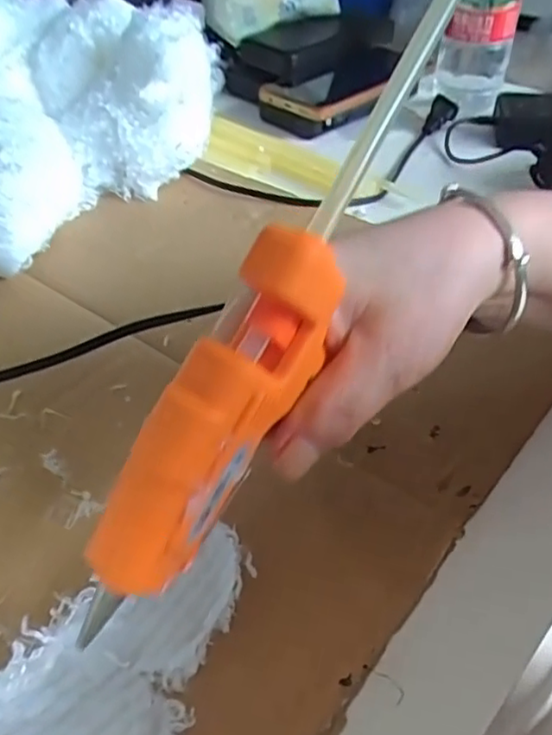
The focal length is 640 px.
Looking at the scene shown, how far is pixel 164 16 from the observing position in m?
0.49

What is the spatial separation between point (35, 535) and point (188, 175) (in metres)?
0.34

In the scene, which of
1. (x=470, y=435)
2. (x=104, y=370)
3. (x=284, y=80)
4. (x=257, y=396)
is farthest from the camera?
(x=284, y=80)

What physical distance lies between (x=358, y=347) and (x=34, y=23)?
511mm

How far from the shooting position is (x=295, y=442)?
0.669ft

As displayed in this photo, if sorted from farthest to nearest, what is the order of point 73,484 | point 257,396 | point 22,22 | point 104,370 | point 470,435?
point 22,22 > point 104,370 > point 470,435 > point 73,484 > point 257,396

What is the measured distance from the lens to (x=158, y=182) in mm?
494

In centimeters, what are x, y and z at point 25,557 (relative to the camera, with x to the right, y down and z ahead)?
(-10.6, 8.1, 26.5)

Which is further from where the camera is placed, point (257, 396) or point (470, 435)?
point (470, 435)

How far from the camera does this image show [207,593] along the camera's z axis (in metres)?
0.25

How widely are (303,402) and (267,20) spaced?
1.924ft

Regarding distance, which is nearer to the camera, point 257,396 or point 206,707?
point 257,396

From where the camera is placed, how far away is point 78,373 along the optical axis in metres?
0.36

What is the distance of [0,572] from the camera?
261mm

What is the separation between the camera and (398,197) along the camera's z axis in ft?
1.63

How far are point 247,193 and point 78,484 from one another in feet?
0.94

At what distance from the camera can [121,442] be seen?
1.034ft

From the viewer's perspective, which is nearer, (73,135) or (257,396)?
(257,396)

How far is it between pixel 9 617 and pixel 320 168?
0.40 m

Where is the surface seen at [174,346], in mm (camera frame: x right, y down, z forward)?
(-59, -11, 373)

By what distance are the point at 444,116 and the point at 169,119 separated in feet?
0.84

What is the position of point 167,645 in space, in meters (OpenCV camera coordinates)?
(-0.041, 0.104, 0.232)

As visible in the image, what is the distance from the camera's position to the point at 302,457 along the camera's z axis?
0.673 ft
